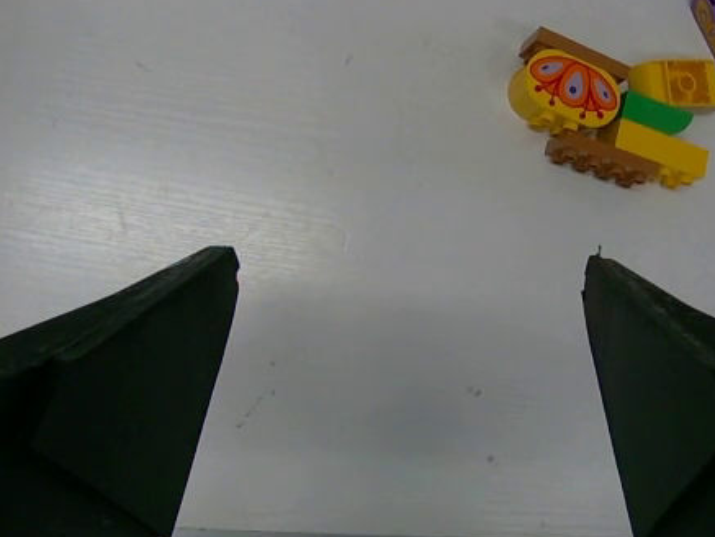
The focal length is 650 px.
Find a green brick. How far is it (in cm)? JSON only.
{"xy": [670, 120], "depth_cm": 39.8}
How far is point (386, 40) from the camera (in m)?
0.395
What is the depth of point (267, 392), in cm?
35.4
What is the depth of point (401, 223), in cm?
38.3
